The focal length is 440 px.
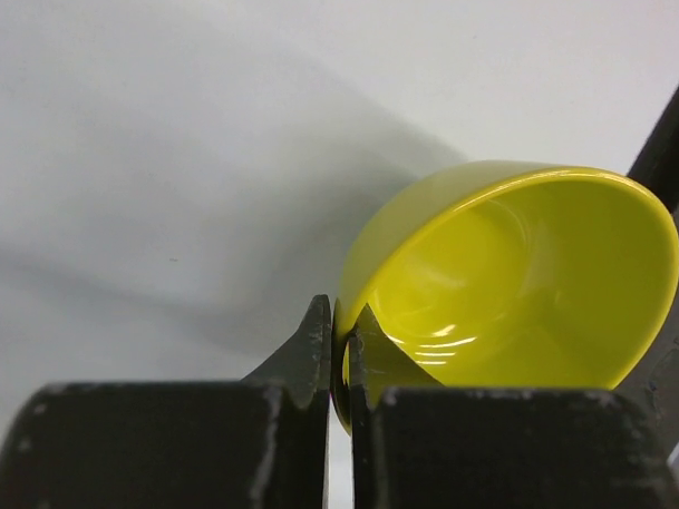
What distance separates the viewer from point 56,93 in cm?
12.9

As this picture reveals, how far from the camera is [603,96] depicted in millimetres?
187

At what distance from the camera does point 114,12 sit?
12.8cm

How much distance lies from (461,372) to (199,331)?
0.104 m

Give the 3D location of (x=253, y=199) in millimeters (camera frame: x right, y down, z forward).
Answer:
(-31, -20, 156)

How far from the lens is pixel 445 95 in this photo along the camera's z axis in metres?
0.165

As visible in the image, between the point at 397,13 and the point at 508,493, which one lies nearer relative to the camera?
the point at 508,493

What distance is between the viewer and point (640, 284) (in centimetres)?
14.0

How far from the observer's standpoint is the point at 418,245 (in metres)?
0.160

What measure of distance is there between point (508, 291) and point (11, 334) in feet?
0.596

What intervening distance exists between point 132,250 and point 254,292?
45mm

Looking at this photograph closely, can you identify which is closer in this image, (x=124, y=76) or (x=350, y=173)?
(x=124, y=76)

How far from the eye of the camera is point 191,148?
14.5cm

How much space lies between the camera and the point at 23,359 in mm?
149

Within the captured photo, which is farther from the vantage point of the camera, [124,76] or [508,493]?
[124,76]

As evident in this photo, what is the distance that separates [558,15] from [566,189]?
84 mm

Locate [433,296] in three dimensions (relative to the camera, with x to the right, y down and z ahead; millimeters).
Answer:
(37, 16, 172)

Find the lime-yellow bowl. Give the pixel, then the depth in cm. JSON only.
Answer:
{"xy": [511, 275], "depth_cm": 17.3}
